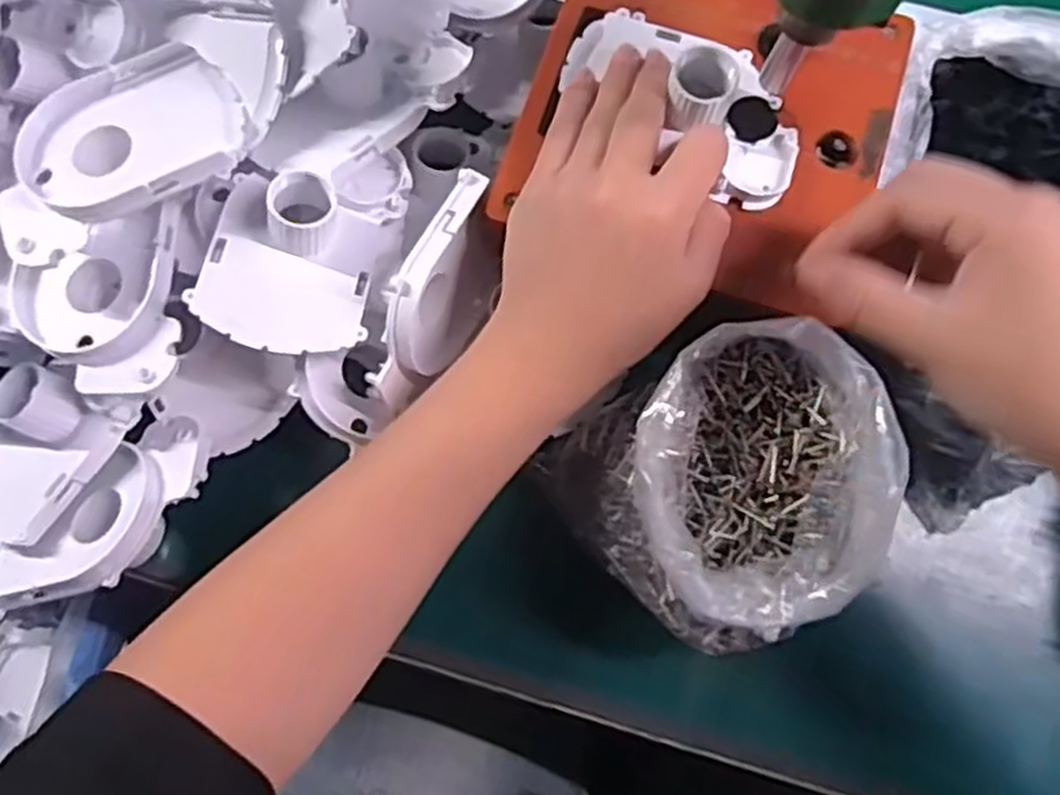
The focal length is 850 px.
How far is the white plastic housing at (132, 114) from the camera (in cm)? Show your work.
Edge pixels: (24, 187), (280, 35)
Actual span ≈ 12.1 cm
Span in pixels = √((280 − 24)² + (187 − 35)²) = 298 px
Depth = focal length × actual span ÷ span in pixels = 850 × 12.1 ÷ 298 = 34.5 cm
